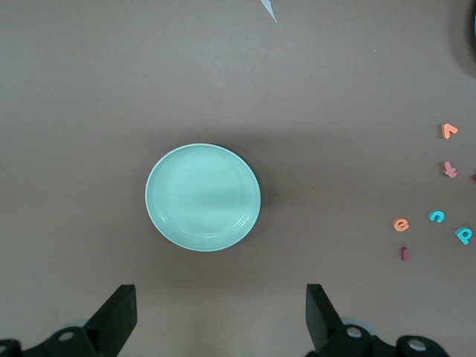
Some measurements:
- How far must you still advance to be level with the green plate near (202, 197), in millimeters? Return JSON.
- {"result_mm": 349}
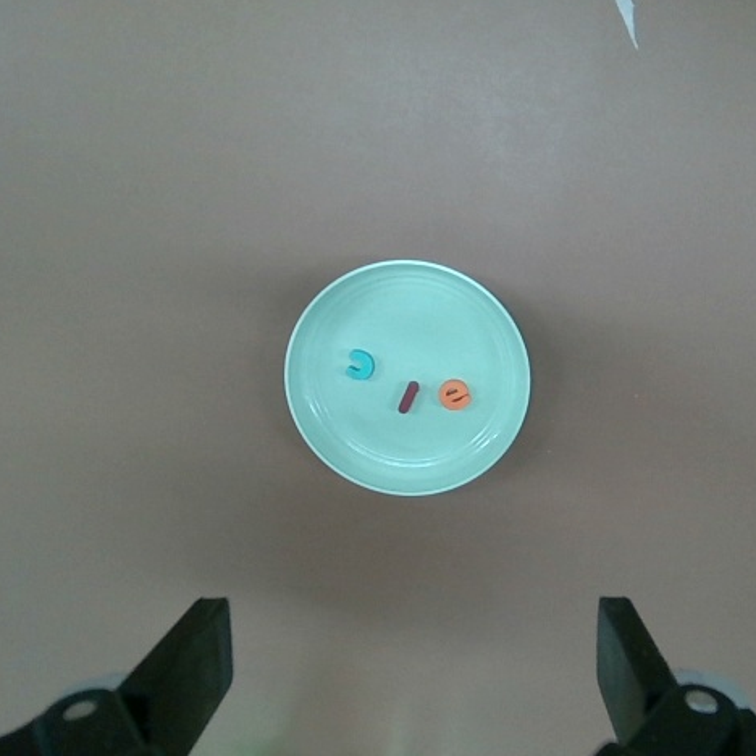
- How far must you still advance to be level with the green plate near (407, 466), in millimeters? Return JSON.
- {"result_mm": 370}
